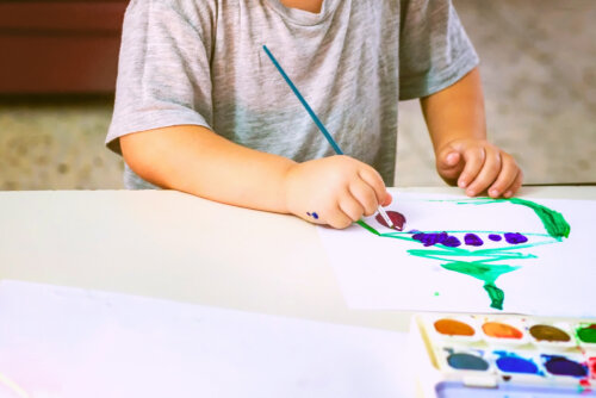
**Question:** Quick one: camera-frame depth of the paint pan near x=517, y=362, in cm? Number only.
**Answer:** 49.5

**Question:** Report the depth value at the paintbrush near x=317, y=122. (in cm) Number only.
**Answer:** 74.8

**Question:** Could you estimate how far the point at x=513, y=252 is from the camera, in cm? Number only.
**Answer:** 64.7

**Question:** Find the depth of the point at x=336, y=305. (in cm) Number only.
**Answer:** 57.1

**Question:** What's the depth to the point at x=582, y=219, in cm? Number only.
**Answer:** 70.5

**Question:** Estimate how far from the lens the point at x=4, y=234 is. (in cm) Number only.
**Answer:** 64.9

